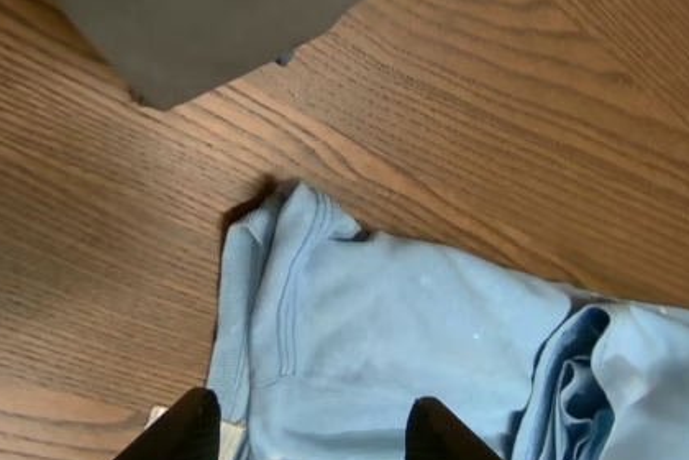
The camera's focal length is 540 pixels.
To be in line with the paper tag seen at (233, 431), the fingertips should slide 4.2cm to the left.
Straight-line range from the fingertips to the blue cloth seen at (601, 385): 32.4cm.
Along the camera's viewing axis, the paper tag seen at (233, 431) is 27.4cm out.
